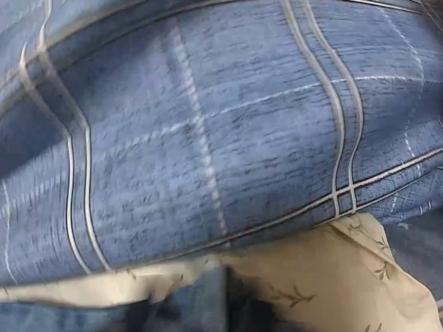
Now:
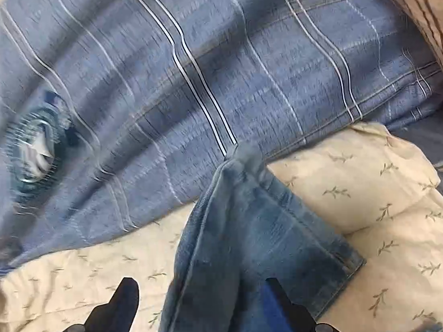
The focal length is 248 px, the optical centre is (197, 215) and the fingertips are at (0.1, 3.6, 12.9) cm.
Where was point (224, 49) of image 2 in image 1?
[118, 36]
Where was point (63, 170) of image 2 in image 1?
out of view
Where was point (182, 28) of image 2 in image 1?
out of view
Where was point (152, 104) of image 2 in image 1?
out of view
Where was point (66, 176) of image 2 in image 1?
out of view
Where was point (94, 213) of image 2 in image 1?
out of view
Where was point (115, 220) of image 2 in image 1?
out of view
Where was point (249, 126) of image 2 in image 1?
[118, 198]
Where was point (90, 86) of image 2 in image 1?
out of view
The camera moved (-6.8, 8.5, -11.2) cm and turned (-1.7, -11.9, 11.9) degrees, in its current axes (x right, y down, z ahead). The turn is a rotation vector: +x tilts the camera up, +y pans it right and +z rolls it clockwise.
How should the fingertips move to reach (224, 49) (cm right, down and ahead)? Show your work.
Match in image 1: (118, 36)
Lens distortion: too large to triangulate
Estimated depth ≈ 21.7 cm
Right of the camera ≈ 2.8 cm
Down from the camera ≈ -17.4 cm
From the fingertips = (right, down, depth) − fingertips = (2.8, -17.4, 21.7) − (0.1, 3.6, 12.9) = (2.7, -21.0, 8.8) cm
Is that point where the fingertips would close? no
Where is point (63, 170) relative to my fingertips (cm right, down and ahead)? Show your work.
Match in image 1: out of view, so can't triangulate
Estimated depth ≈ 29.6 cm
Right of the camera ≈ -18.1 cm
Down from the camera ≈ -6.0 cm
From the fingertips = (right, down, depth) − fingertips = (-18.1, -6.0, 29.6) − (0.1, 3.6, 12.9) = (-18.2, -9.6, 16.7) cm
Is that point where the fingertips would close? no
